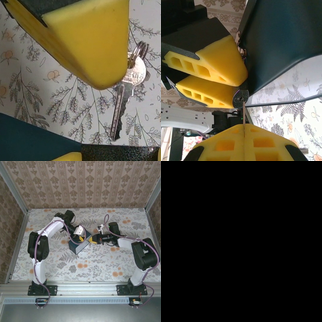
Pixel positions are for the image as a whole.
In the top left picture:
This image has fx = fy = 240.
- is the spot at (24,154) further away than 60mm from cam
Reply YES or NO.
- YES
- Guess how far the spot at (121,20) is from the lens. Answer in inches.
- about 3.5in
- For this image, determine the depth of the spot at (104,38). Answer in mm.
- about 91mm
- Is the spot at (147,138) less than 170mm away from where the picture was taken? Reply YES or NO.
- NO
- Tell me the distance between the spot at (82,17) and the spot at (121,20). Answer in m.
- about 0.016m
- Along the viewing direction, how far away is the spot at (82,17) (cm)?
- about 8.6cm
